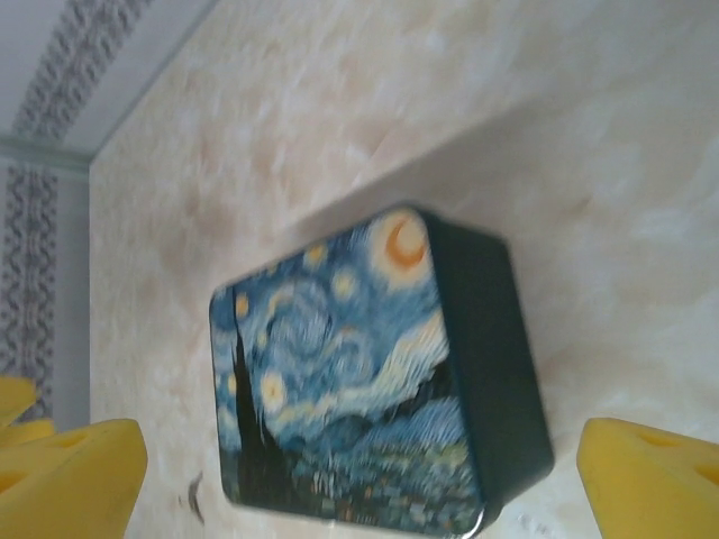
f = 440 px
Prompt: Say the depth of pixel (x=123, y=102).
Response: around 26.1 inches

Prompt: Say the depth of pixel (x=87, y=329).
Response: around 28.6 inches

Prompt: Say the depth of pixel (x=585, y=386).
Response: around 7.8 inches

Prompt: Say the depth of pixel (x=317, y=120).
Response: around 13.4 inches

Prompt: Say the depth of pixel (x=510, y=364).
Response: around 7.6 inches

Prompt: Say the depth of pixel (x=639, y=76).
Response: around 7.6 inches

